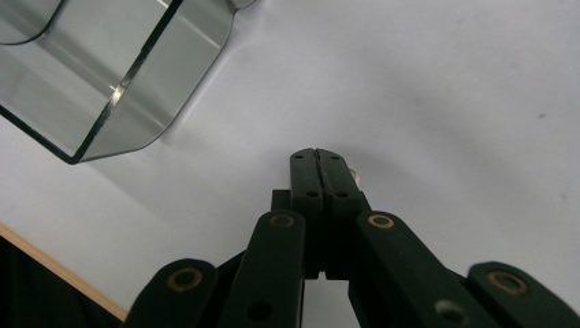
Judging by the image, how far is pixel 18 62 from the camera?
11.7 centimetres

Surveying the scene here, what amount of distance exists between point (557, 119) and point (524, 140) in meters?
0.01

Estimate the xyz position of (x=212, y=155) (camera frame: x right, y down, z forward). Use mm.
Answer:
(-31, -3, 121)

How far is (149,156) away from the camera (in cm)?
12.2

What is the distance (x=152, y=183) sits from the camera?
123mm

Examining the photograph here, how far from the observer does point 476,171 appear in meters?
0.12

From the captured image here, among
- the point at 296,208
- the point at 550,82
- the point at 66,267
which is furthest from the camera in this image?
the point at 66,267

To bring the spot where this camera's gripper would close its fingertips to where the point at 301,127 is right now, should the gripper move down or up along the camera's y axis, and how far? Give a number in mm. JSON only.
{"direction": "up", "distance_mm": 21}

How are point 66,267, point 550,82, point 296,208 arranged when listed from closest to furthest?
point 296,208 → point 550,82 → point 66,267

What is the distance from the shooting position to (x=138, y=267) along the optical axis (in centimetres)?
13.0

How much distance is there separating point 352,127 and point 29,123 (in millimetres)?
100

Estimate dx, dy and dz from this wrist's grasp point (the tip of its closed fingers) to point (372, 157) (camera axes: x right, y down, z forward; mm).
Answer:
(24, -9, 6)

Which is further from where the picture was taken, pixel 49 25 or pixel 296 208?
pixel 49 25

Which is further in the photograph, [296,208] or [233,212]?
[233,212]

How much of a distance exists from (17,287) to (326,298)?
13.9 cm

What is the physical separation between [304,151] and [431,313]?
7.8 centimetres

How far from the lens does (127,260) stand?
12.9 cm

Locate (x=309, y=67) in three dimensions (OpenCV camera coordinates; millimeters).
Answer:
(8, -37, 114)

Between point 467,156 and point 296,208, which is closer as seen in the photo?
point 296,208

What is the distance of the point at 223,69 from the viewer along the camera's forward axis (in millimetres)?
115

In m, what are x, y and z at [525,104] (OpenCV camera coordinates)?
(0.090, -0.023, 0.112)

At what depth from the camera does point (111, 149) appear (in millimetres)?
91

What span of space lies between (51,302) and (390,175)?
16.1 cm

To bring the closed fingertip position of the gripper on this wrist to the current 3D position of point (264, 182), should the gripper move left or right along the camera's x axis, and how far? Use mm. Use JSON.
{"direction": "left", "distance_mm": 19}

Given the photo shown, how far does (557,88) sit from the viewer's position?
0.364 feet

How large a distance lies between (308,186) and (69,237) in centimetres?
11.5

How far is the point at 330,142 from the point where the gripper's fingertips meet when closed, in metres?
0.02
